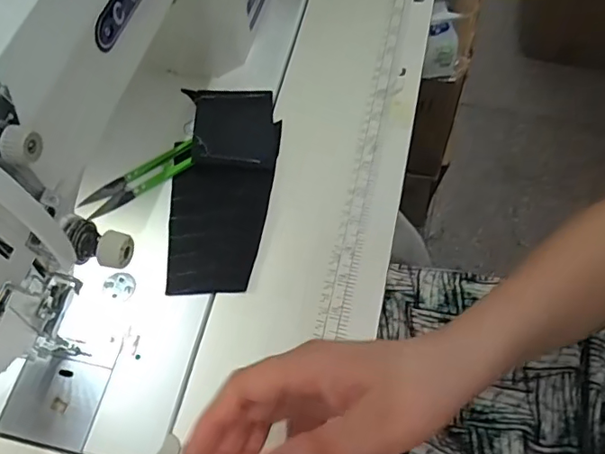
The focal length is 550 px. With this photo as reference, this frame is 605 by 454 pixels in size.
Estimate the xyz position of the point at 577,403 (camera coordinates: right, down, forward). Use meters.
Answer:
(0.230, 0.147, 0.456)

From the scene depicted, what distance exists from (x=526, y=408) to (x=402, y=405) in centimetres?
27.5

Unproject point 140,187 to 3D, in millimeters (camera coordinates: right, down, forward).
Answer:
(-130, -32, 440)

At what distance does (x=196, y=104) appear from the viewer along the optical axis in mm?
473

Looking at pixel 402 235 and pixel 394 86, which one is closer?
pixel 394 86

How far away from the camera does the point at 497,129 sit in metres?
1.188

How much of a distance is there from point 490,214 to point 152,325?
0.957 metres

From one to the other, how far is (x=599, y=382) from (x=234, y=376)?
33.7 centimetres

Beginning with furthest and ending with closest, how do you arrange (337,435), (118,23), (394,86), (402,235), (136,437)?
1. (402,235)
2. (394,86)
3. (136,437)
4. (118,23)
5. (337,435)

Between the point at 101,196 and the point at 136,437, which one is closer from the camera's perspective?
the point at 136,437

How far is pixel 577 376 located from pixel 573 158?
0.859 meters

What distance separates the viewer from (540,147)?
1160mm

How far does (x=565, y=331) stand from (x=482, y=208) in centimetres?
86.5

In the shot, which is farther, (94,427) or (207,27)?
(207,27)

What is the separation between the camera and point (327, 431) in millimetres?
254

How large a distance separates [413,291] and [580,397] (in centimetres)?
16.8

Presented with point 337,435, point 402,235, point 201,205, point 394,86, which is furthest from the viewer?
point 402,235

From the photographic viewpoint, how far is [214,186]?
433 millimetres

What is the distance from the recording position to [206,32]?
449mm

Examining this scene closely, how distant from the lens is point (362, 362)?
27.3 cm

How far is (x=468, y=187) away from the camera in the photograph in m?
1.138

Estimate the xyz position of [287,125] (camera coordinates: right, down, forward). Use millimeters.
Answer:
(-12, -84, 451)

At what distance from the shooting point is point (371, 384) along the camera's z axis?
265mm
